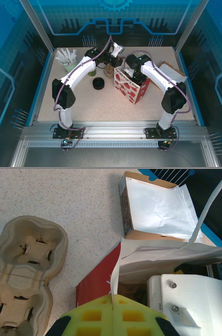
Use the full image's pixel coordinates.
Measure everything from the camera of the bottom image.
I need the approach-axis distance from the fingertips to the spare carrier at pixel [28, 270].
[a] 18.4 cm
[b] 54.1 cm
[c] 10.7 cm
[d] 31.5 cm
[c]
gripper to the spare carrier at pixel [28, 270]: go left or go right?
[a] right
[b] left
[b]
